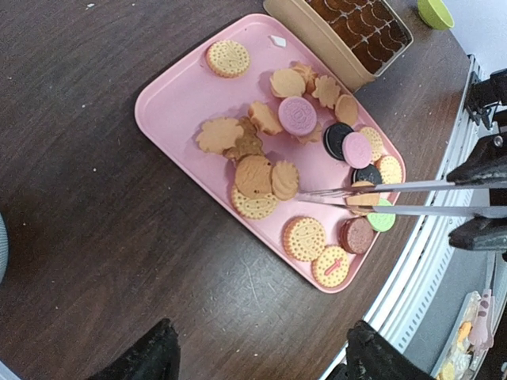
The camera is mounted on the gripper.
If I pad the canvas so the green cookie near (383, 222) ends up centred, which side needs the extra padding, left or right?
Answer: Right.
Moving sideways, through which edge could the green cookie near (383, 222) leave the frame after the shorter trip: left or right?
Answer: Right.
